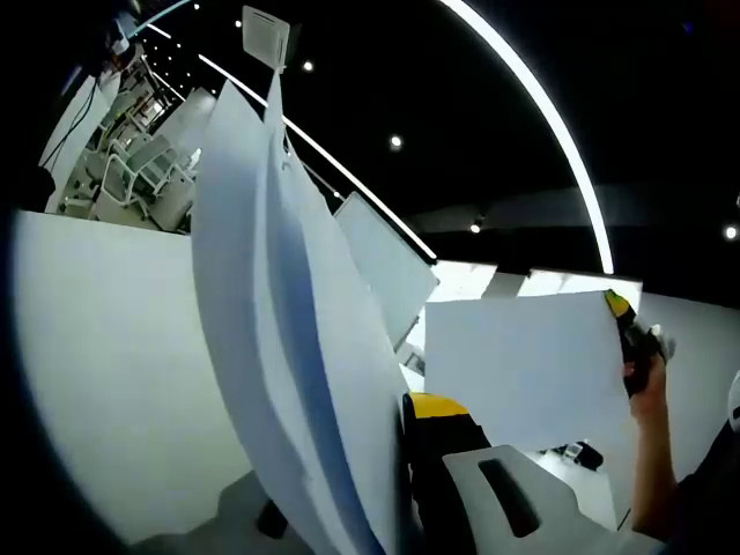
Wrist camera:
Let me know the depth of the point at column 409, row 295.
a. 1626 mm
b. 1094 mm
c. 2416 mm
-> a. 1626 mm
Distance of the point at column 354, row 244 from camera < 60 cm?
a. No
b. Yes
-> a. No
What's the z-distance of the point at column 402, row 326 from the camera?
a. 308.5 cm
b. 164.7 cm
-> b. 164.7 cm
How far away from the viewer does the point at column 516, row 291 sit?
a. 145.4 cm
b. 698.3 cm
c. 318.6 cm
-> c. 318.6 cm
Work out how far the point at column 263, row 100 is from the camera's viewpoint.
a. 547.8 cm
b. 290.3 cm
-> b. 290.3 cm
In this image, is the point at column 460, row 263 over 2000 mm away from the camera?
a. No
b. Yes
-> b. Yes
